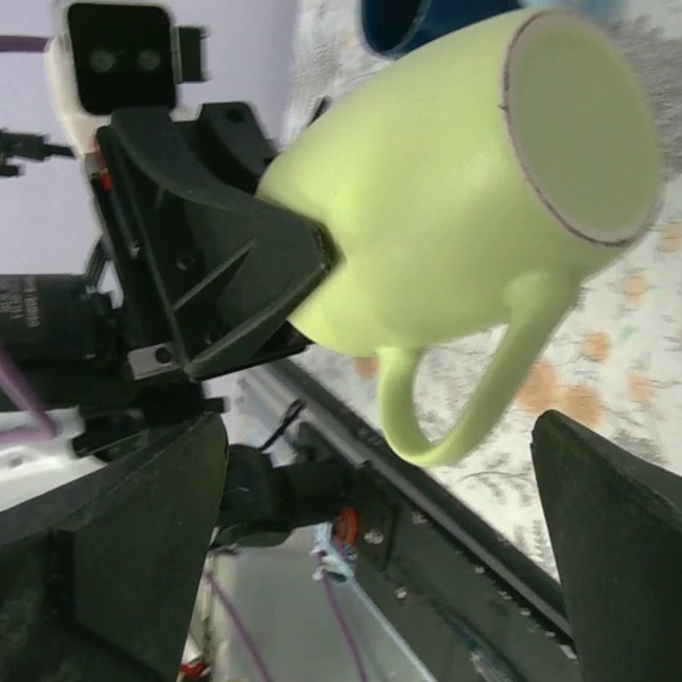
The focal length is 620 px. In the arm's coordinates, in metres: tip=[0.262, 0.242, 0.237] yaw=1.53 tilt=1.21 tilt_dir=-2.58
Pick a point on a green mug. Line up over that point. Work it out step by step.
Green mug: pixel (475, 171)
Spot straight below the gripper: (480, 415)
Offset right in the image ~ 0.025 m
Offset up in the image ~ 0.057 m
Image right, in the arm's axes = (cos(yaw), sin(yaw)) = (cos(1.53), sin(1.53)) = (0.041, 0.999)
Image up, in the arm's axes = (-sin(yaw), cos(yaw)) = (-0.999, 0.041)
Move = offset right * image right + offset up * image up = 0.025 * (0.041, 0.999) + 0.057 * (-0.999, 0.041) = (-0.056, 0.027) m
New position = tip + move = (0.262, 0.242) + (-0.056, 0.027) = (0.206, 0.269) m
Length of the move = sqrt((-0.056)**2 + 0.027**2) = 0.062 m
Lined up already (within 0.02 m)? 0.062 >= 0.02, so no
